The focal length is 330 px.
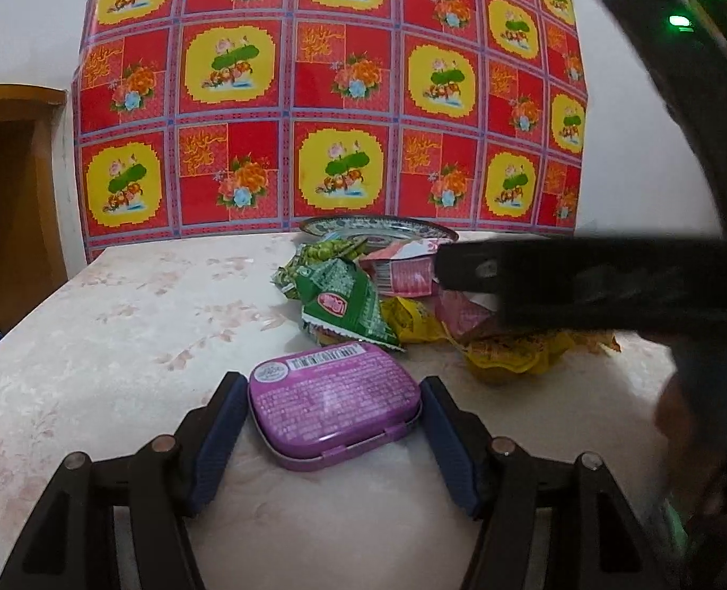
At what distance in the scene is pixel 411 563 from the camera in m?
0.065

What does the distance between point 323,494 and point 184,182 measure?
392mm

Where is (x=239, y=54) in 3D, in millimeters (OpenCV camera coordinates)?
(-144, -299, 297)

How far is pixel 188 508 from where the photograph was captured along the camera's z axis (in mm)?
56

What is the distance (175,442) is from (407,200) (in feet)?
1.415

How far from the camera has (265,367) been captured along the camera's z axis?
0.113 m

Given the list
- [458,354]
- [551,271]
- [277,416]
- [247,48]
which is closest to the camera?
[551,271]

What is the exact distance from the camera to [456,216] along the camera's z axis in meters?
0.482

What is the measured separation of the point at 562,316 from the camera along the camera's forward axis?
7.0 cm

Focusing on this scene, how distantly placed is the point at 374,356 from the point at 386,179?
0.354 meters

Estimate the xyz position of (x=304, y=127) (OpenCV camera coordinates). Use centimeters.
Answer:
(-7.1, -21.1, 36.6)

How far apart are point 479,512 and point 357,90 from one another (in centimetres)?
44.0

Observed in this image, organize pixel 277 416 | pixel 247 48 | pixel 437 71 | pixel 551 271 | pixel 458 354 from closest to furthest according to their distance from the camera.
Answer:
1. pixel 551 271
2. pixel 277 416
3. pixel 458 354
4. pixel 247 48
5. pixel 437 71

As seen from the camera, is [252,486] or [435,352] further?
[435,352]

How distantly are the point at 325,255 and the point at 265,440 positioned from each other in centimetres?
11.7

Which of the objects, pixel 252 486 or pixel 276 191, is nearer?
pixel 252 486

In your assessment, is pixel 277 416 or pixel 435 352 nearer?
pixel 277 416

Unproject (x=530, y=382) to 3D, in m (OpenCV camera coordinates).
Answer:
(0.082, 0.042, 0.139)

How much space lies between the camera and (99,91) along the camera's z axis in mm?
249

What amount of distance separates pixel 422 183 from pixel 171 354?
402 millimetres

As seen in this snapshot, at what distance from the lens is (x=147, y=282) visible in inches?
8.62

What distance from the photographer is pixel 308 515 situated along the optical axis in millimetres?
77

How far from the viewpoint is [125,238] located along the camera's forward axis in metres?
0.341
